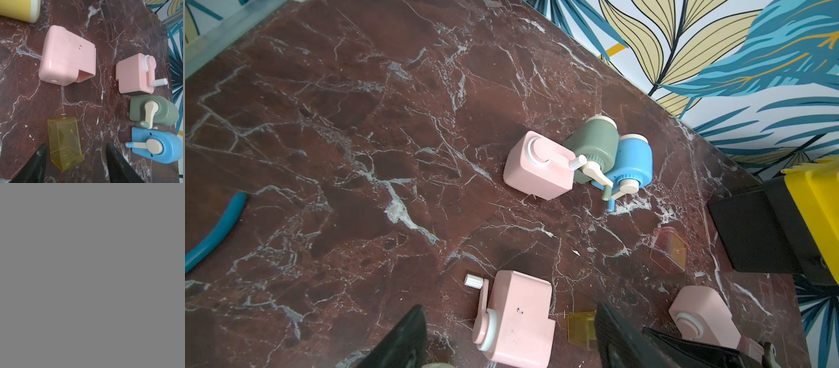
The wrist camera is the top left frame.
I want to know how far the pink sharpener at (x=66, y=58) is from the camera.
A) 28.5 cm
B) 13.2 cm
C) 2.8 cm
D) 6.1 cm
B) 13.2 cm
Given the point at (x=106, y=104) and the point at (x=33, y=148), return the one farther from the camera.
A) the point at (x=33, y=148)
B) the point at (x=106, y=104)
B) the point at (x=106, y=104)
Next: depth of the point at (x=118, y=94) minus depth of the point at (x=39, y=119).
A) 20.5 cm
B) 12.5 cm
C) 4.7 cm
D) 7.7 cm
B) 12.5 cm
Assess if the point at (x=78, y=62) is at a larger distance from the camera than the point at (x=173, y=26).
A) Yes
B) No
B) No
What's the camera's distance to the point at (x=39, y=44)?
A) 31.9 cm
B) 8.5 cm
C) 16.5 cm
C) 16.5 cm
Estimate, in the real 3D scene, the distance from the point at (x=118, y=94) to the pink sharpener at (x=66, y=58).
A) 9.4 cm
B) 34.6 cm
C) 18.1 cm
C) 18.1 cm
